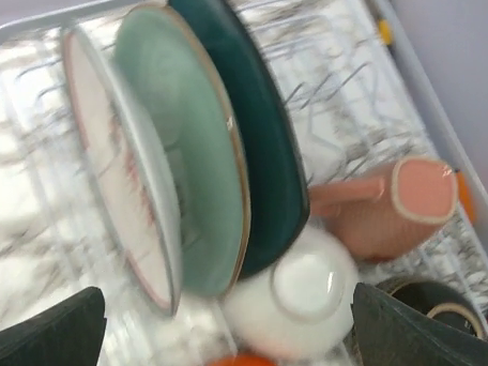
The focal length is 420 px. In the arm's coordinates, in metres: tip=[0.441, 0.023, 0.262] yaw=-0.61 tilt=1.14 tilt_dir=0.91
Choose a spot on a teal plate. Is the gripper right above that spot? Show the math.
Teal plate: pixel (162, 60)
Where the gripper would land: (210, 331)
Offset right in the picture ≈ -0.036 m
Offset up in the picture ≈ 0.155 m
Picture right, in the arm's axes = (cos(yaw), sin(yaw)) = (cos(-0.61), sin(-0.61)) = (0.820, -0.573)
Picture up, in the arm's axes = (-sin(yaw), cos(yaw)) = (0.573, 0.820)
Move = offset right * picture right + offset up * picture up = -0.036 * (0.820, -0.573) + 0.155 * (0.573, 0.820) = (0.059, 0.148) m
New position = tip + move = (0.441, 0.023) + (0.059, 0.148) = (0.500, 0.171) m
Distance to move = sqrt(0.059^2 + 0.148^2) = 0.159 m
Lined up (within 0.02 m)? 0.159 >= 0.02, so no
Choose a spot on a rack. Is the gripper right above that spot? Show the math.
Rack: pixel (354, 115)
Where the gripper would land: (210, 331)
Offset right in the picture ≈ 0.151 m
Offset up in the picture ≈ 0.227 m
Picture right, in the arm's axes = (cos(yaw), sin(yaw)) = (cos(-0.61), sin(-0.61)) = (0.820, -0.573)
Picture up, in the arm's axes = (-sin(yaw), cos(yaw)) = (0.573, 0.820)
Move = offset right * picture right + offset up * picture up = 0.151 * (0.820, -0.573) + 0.227 * (0.573, 0.820) = (0.254, 0.100) m
New position = tip + move = (0.441, 0.023) + (0.254, 0.100) = (0.695, 0.123) m
Distance to move = sqrt(0.254^2 + 0.100^2) = 0.273 m
Lined up (within 0.02 m)? 0.273 >= 0.02, so no
